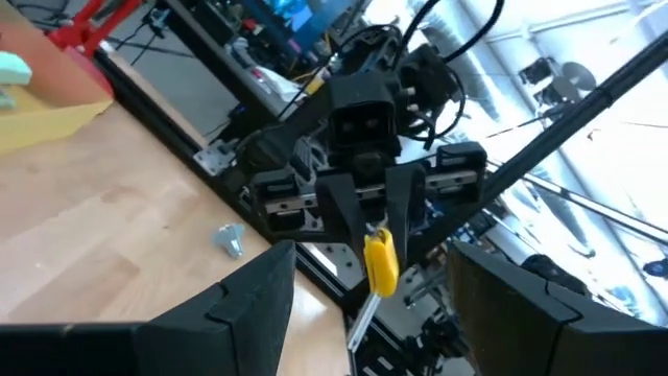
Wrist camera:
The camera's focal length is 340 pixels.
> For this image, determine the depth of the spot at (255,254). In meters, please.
In camera coordinates, the spot at (255,254) has a depth of 0.601 m.
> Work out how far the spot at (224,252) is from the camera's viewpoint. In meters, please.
The spot at (224,252) appears at a camera distance of 0.528 m.
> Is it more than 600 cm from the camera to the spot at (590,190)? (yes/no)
no
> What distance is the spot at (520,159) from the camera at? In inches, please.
The distance between the lens and the spot at (520,159) is 26.2 in.
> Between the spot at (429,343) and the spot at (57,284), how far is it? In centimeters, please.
The spot at (429,343) lies at a distance from the spot at (57,284) of about 76.0 cm.
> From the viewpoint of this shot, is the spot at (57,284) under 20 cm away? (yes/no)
no
